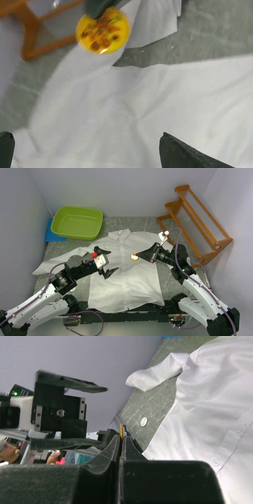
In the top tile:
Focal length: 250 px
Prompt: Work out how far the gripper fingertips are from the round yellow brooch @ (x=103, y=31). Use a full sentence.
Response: The gap between the jaw tips and the round yellow brooch @ (x=103, y=31) is about 9.9 centimetres.

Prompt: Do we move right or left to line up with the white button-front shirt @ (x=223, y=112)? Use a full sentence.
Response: From the hand's current position, the white button-front shirt @ (x=223, y=112) is to the right.

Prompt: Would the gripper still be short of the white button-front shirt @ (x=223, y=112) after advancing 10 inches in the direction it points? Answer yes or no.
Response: no

